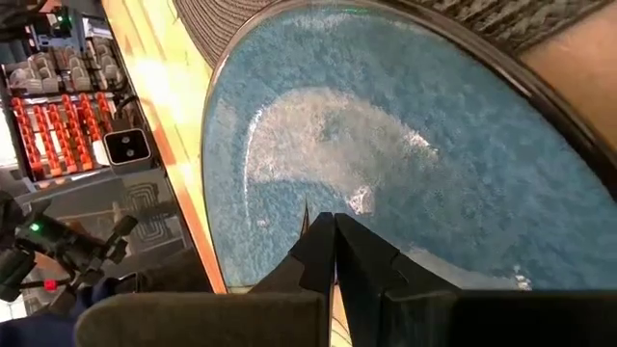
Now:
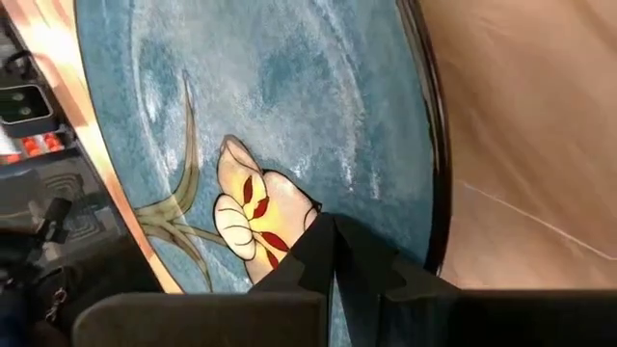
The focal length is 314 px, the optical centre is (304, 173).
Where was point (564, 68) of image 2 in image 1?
out of view
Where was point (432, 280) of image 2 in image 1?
on the gripper
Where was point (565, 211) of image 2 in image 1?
out of view
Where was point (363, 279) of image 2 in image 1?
on the gripper
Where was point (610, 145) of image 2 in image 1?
out of view
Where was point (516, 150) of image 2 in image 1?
out of view
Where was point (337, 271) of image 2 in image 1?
on the gripper
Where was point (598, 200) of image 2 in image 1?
out of view
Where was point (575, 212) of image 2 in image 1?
out of view
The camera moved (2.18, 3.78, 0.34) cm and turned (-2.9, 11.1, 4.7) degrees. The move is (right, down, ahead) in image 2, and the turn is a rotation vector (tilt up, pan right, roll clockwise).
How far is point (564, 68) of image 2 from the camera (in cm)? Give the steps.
In image 1: out of view, so can't triangulate
Estimated depth ≈ 6.3 cm
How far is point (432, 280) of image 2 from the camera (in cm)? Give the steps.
In image 1: it moves with the camera, so can't triangulate
Estimated depth ≈ 6.2 cm
